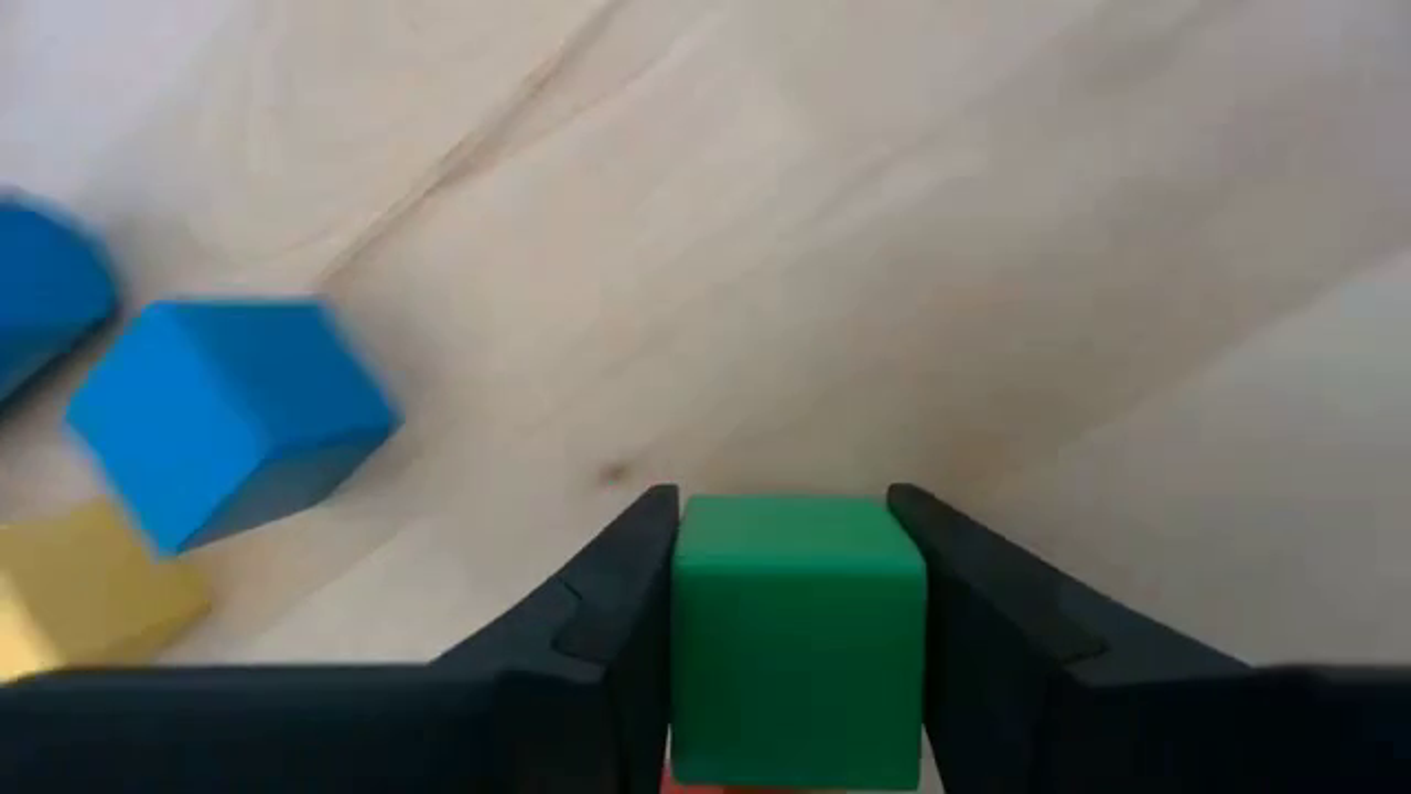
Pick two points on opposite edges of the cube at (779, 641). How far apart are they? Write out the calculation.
True size ≈ 2.8 cm
Edge pixels: (673, 639), (922, 645)
Size in the image = √((922 - 673)² + (645 - 639)²) = 249 px
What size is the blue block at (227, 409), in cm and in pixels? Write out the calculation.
True size ≈ 3.9 cm
Edge pixels: (156, 305), (297, 510)
Size in the image = √((297 - 156)² + (510 - 305)²) = 249 px
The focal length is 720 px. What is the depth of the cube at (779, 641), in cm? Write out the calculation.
Distance = focal length × true size / size in the image = 720 × 2.8 / 249 = 8.1 cm
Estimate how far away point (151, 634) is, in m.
0.132
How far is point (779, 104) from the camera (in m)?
0.100
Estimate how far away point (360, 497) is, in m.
0.127
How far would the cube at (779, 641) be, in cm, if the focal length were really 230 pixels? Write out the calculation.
Distance = focal length × true size / size in the image = 230 × 2.8 / 249 = 2.6 cm
